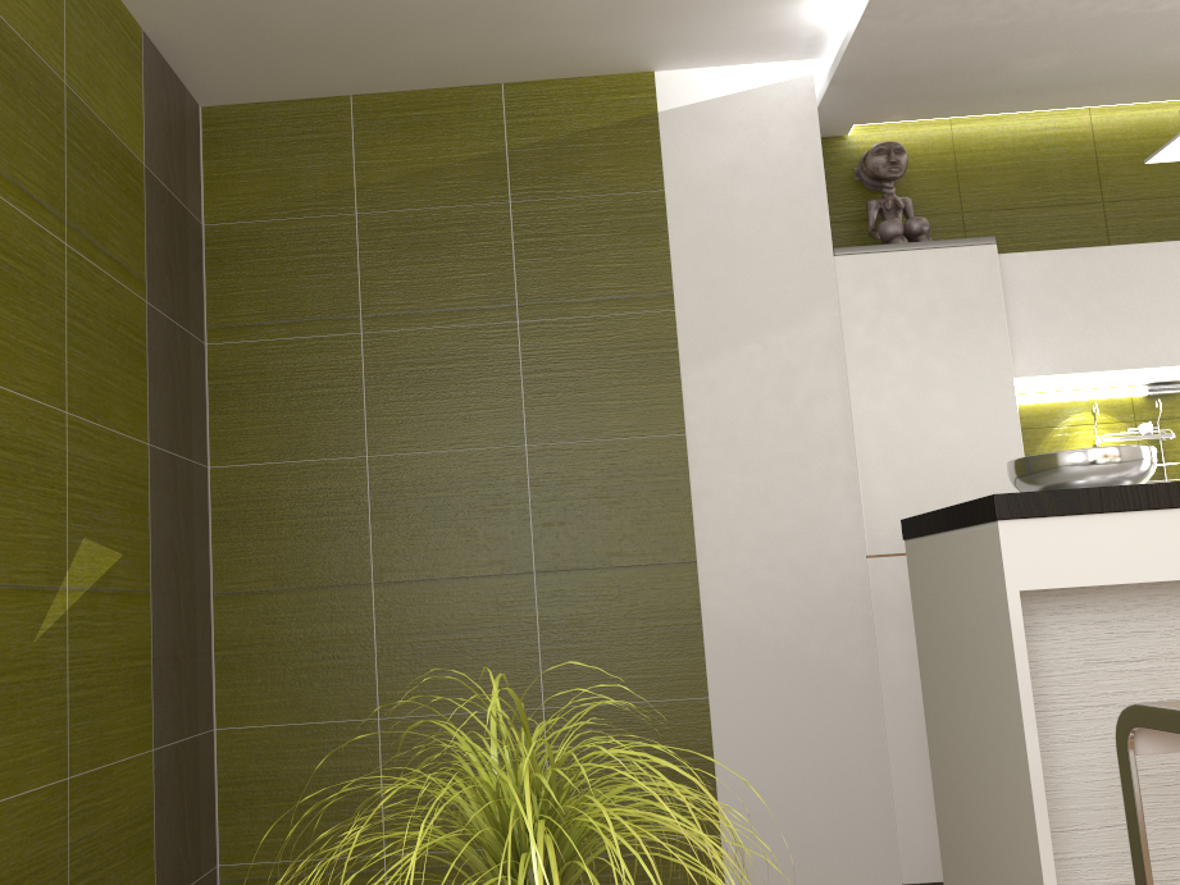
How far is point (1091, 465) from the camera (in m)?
2.565
